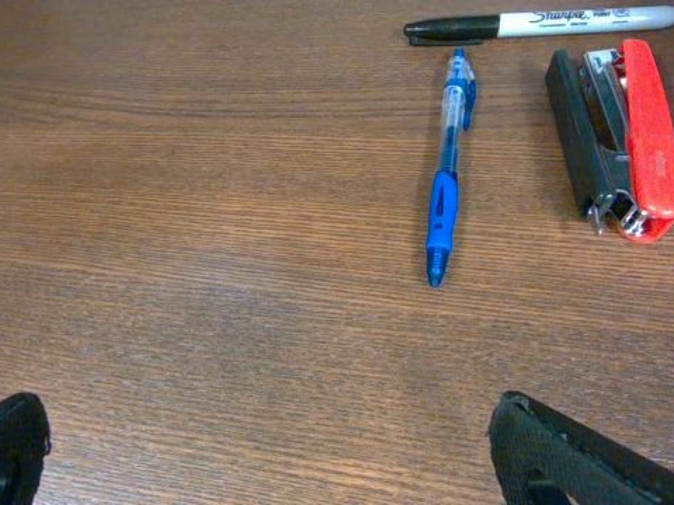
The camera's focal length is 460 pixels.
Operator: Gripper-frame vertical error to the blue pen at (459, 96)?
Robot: Move the gripper 4.3 centimeters up.
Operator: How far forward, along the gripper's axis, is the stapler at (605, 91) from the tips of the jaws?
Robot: The stapler at (605, 91): 14.7 centimeters.
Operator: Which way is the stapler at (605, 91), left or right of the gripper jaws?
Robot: For the stapler at (605, 91), it's right.
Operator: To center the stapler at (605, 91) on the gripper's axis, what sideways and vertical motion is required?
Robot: It's 15.1 centimeters to the right and 4.8 centimeters up in the gripper's frame.
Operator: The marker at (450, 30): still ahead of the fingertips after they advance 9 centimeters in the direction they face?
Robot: Yes
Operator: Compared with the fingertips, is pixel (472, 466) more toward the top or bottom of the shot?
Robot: Pixel (472, 466) is nearer the bottom of the shot than the fingertips.
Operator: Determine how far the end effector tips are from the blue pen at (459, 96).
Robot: About 20.3 centimeters.
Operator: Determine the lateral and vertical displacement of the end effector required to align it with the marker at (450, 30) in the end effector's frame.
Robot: To center the marker at (450, 30) on the tool axis, the gripper moves 9.9 centimeters to the right and 7.3 centimeters up.
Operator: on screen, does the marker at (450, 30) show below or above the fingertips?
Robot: In the photo, the marker at (450, 30) is above the fingertips.
